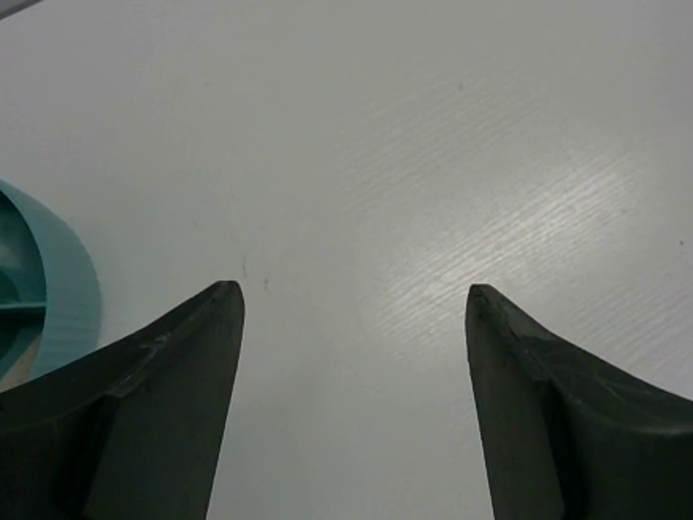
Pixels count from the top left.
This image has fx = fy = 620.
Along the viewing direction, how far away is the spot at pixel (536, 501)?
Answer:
Around 8.8 centimeters.
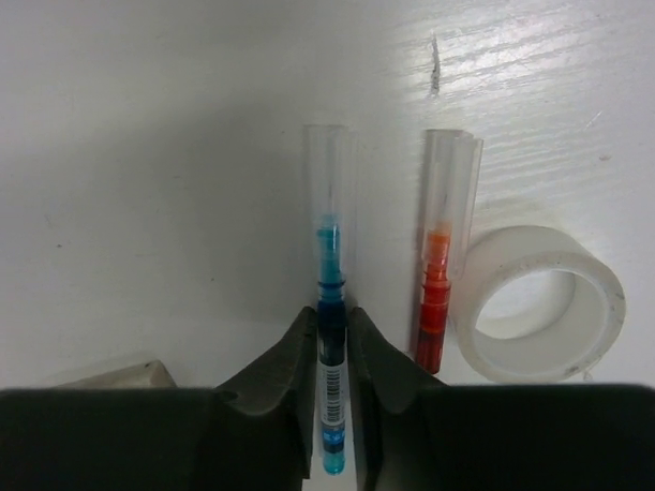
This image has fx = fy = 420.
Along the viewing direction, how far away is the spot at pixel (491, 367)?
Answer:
Around 13.5 centimeters.
